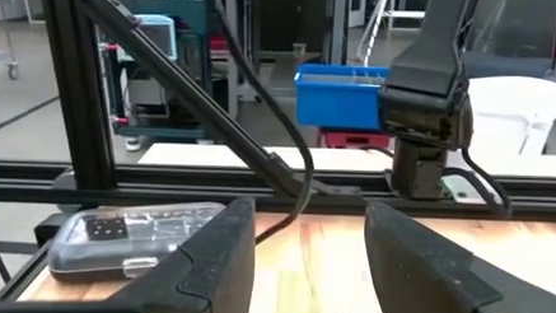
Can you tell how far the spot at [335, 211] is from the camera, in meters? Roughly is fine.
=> That's 0.45 meters.
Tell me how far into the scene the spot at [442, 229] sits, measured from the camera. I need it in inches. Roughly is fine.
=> About 17 inches from the camera.
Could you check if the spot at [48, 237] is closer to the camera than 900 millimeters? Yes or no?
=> yes
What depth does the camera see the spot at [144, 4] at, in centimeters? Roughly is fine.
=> Roughly 205 centimeters.
